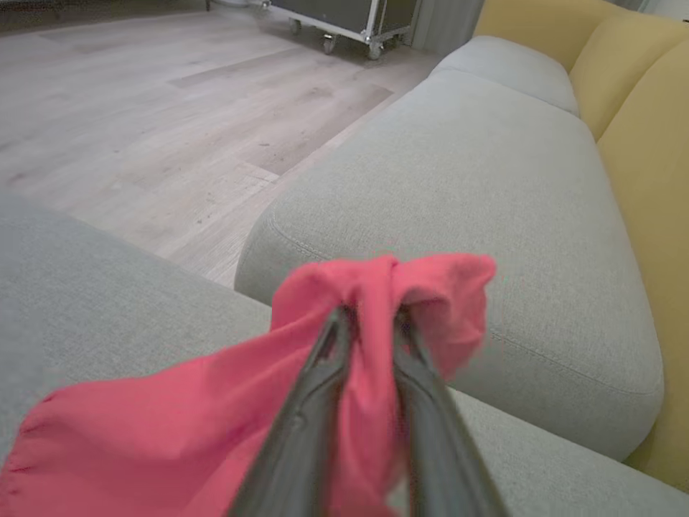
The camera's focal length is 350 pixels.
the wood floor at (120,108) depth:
130.1 centimeters
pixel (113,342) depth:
24.6 centimeters
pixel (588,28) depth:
187.3 centimeters
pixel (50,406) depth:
17.7 centimeters
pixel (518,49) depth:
183.9 centimeters
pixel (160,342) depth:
25.5 centimeters
